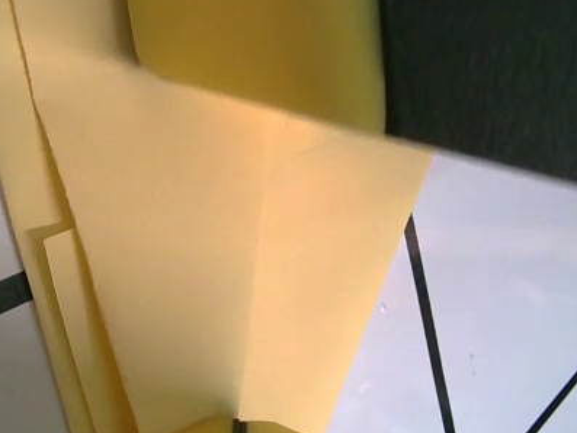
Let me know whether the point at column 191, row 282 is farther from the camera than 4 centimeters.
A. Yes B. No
A.
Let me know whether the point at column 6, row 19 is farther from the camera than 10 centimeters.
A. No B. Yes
A.
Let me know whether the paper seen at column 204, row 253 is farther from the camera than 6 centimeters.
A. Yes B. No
A.
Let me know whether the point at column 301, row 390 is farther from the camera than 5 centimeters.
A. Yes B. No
A.
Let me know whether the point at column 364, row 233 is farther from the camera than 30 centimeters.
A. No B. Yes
A.
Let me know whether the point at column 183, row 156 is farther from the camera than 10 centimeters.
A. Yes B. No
B.
